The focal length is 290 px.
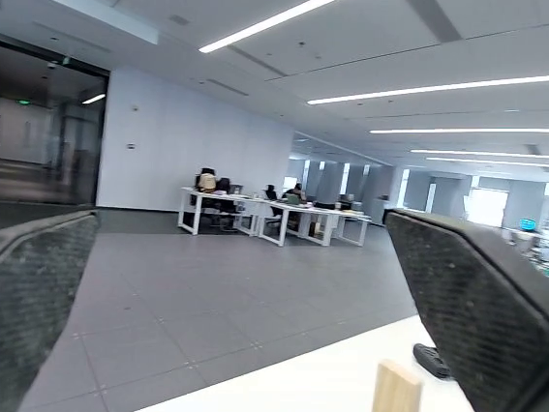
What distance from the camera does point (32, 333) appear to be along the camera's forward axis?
7.5cm

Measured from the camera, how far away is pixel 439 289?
0.081 metres

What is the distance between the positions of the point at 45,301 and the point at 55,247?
1.5 centimetres

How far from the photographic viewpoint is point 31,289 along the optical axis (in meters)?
0.073

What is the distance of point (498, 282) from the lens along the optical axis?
0.069 meters

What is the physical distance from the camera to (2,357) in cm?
6.8

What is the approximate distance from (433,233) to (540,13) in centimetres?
313.5

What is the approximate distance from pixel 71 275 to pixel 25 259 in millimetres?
18

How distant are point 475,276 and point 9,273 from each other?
11.1 centimetres

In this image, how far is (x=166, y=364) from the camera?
1.501m

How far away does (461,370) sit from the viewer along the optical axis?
7.8 cm

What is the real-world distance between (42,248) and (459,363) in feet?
0.371

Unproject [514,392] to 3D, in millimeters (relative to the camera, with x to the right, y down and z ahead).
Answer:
(54, 42, 68)

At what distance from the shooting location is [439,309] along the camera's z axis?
0.081m

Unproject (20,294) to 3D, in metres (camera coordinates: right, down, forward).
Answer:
(-0.064, 0.022, 0.070)

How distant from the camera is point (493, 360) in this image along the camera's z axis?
0.071 metres

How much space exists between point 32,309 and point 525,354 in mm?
118

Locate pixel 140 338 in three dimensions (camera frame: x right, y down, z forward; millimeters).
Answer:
(-774, 772, 1655)
